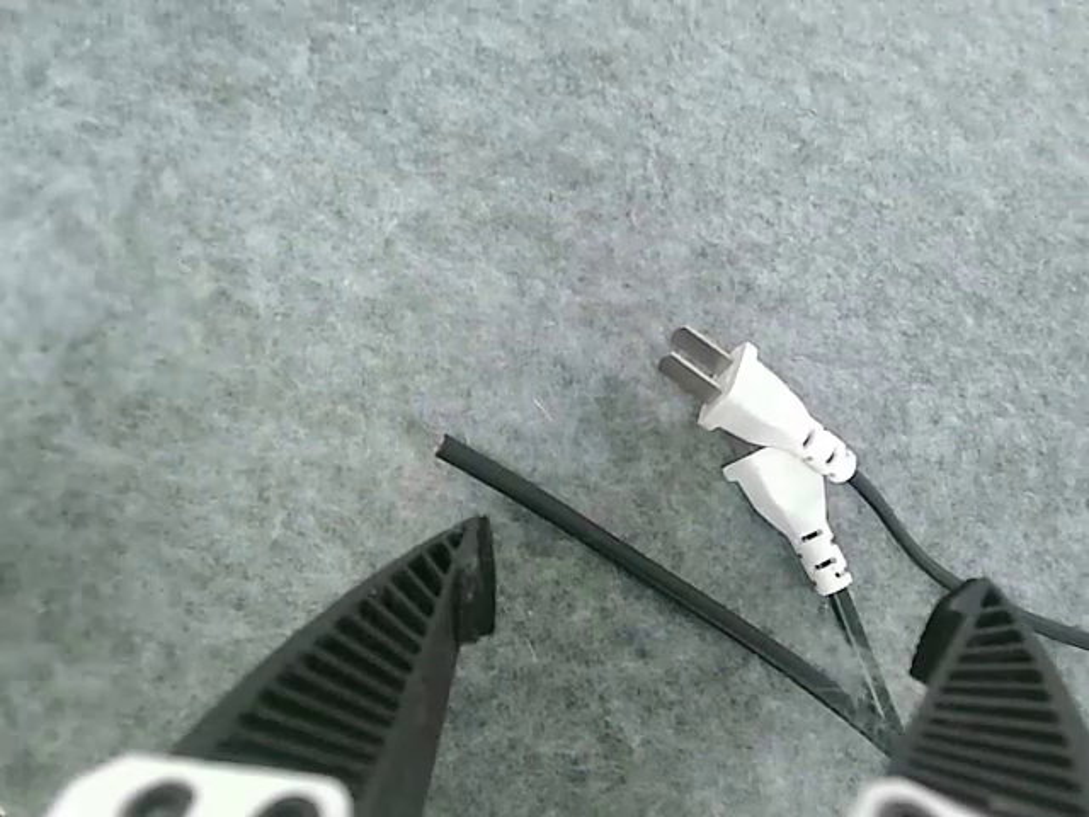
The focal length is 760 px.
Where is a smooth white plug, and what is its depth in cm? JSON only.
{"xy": [785, 489], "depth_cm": 17.3}
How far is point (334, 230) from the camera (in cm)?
17.2
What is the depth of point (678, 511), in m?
0.17
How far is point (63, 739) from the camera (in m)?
0.13
